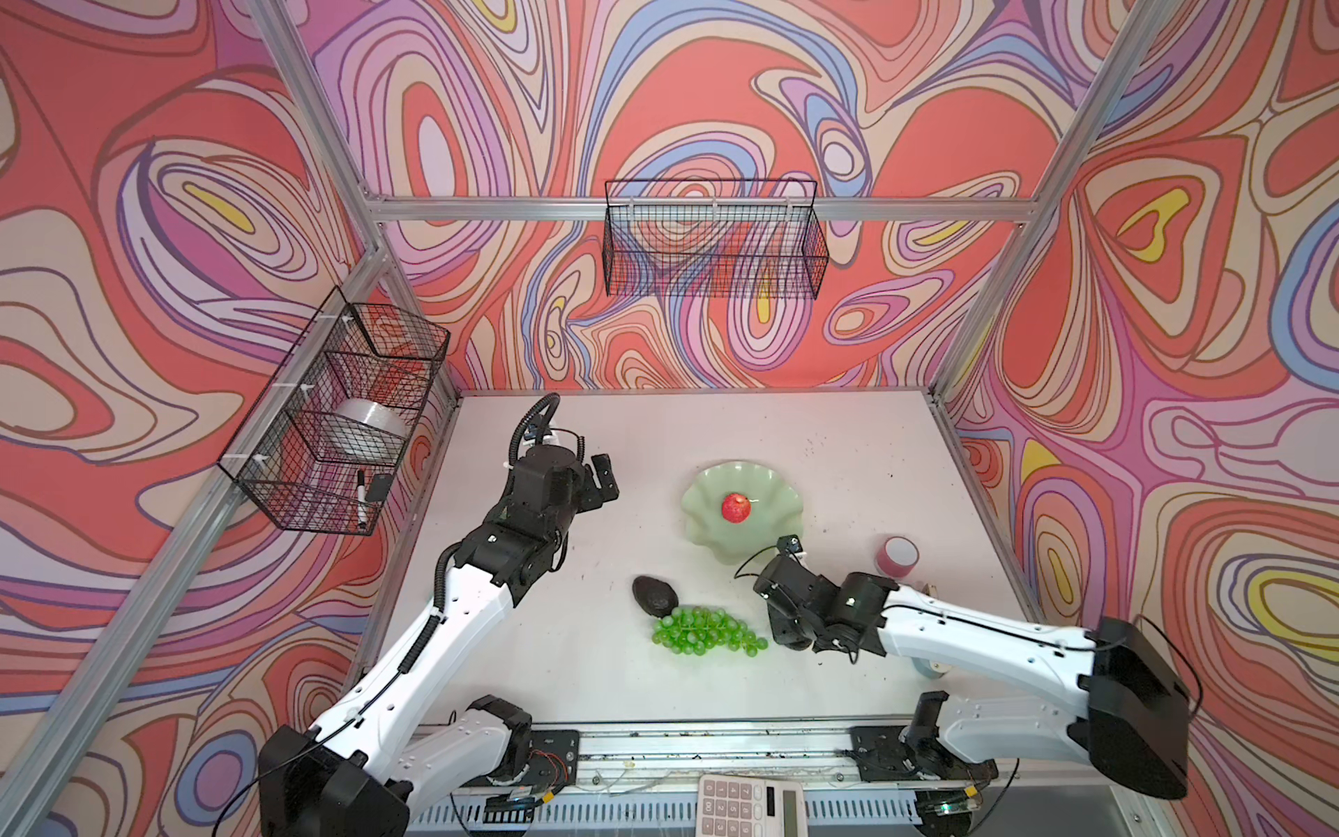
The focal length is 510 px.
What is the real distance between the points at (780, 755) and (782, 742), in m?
0.018
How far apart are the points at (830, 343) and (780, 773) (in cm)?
86.7
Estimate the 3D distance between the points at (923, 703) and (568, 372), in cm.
95.6
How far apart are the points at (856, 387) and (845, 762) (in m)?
0.836
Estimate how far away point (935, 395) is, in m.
1.275
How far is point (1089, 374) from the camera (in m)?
0.825
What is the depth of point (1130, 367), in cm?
75.0
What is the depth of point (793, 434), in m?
1.167
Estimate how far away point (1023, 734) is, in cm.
53.2
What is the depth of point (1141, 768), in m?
0.422
